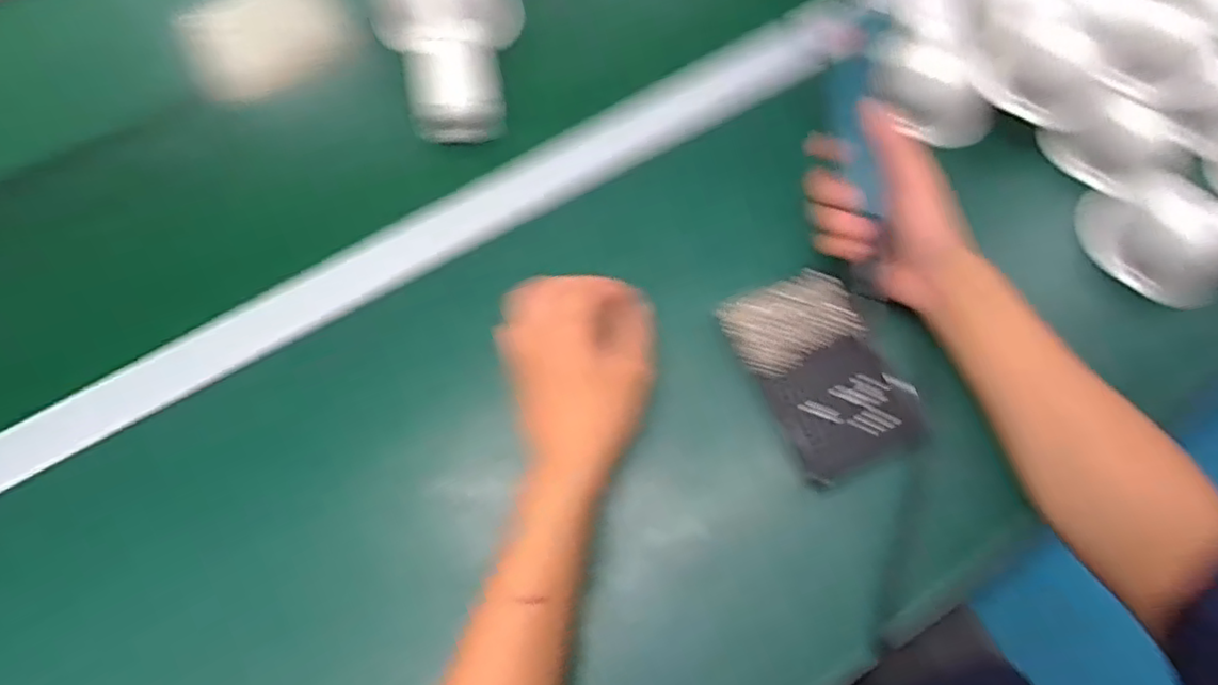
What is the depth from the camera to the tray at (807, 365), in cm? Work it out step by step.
Edges: (779, 281), (869, 465)
Physical span parallel to the image plane ~ 14.4 cm
Span in pixels = sqrt((869 - 779)**2 + (465 - 281)**2) = 205 px
Focal length ~ 700 px
Distance from the camera = focal length * physical span / span in pixels = 700 * 14.4 / 205 = 49.2 cm
